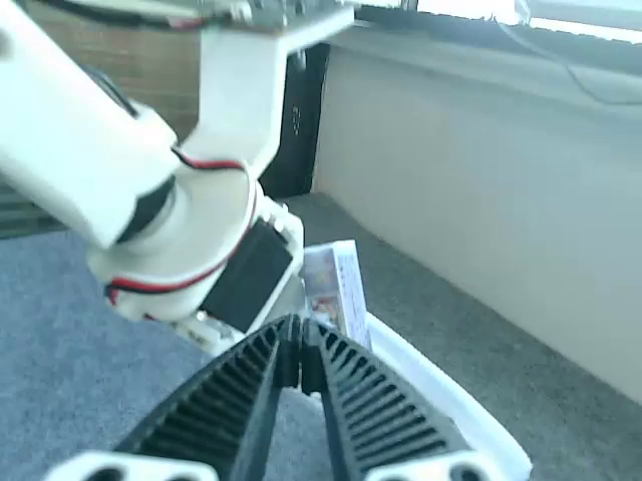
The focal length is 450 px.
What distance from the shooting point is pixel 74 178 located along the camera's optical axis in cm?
10.1

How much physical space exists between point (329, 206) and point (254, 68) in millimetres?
620

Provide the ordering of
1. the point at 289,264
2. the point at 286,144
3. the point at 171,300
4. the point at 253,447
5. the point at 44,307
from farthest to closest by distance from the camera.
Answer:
1. the point at 286,144
2. the point at 44,307
3. the point at 289,264
4. the point at 171,300
5. the point at 253,447

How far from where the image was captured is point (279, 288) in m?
0.157

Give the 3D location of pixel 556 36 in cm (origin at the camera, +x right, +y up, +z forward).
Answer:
(20.0, 18.3, 40.6)

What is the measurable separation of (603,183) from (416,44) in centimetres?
26.0

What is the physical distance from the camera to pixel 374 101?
0.658 m

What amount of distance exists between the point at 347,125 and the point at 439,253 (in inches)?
10.34

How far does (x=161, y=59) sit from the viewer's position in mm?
630

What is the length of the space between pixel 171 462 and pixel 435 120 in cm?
55.9

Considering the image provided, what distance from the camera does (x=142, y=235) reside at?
128mm

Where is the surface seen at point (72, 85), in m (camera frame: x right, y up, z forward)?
(-0.055, 0.033, 0.095)

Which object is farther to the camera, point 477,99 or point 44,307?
point 477,99

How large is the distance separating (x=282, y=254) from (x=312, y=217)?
1.819 feet

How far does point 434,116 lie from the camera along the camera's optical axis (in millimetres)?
575

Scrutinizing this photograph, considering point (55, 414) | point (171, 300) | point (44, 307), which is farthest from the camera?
point (44, 307)

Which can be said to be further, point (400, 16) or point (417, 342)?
point (400, 16)

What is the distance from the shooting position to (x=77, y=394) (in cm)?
35.5

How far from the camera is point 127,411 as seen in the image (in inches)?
13.63

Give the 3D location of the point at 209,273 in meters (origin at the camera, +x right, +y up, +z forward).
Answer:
(-0.034, -0.009, 0.123)

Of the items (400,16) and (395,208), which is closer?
(400,16)

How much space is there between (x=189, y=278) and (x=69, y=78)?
2.12 inches

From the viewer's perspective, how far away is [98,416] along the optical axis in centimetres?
33.9
